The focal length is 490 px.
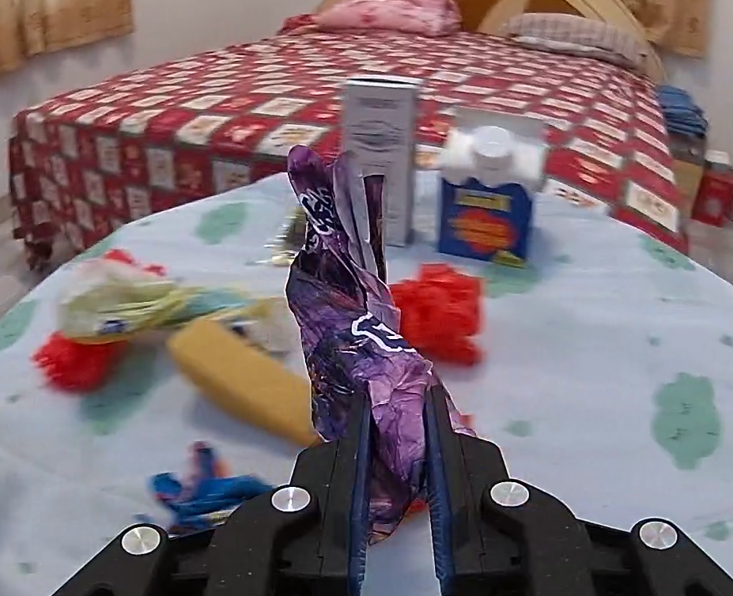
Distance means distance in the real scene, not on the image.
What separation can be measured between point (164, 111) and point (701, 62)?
7.574ft

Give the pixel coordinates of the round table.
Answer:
(633, 397)

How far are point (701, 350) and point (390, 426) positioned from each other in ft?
0.864

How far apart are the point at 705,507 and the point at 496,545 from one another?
190 mm

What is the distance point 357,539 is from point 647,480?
19.3 cm

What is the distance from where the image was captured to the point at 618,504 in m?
0.190

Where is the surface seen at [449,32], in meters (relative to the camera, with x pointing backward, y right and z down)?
(-2.035, 0.380, -1.247)

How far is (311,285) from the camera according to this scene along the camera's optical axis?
0.159 metres

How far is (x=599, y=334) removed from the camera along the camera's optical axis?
0.289m

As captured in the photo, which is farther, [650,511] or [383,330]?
[650,511]

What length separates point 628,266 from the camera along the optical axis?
34.8 centimetres

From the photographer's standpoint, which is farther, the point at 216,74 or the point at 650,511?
the point at 216,74

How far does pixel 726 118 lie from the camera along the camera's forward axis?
179.1cm

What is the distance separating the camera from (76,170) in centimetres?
99.7

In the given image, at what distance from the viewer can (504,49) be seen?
1.674 meters

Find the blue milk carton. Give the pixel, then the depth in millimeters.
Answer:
(488, 204), 345 millimeters

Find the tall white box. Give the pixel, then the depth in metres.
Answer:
[382,160], 0.354 metres

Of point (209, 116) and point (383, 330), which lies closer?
point (383, 330)

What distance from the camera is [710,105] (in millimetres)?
1806

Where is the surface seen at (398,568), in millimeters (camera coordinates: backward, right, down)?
(-177, 12, 111)
